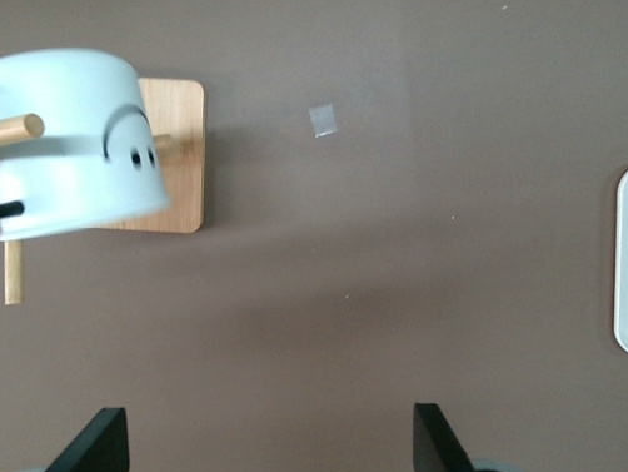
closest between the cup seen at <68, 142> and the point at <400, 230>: The cup seen at <68, 142>.
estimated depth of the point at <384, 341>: 54.7 cm.
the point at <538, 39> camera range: 49.7 cm.
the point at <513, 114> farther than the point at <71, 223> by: 27.3 cm.
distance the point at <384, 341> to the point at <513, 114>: 28.0 cm.
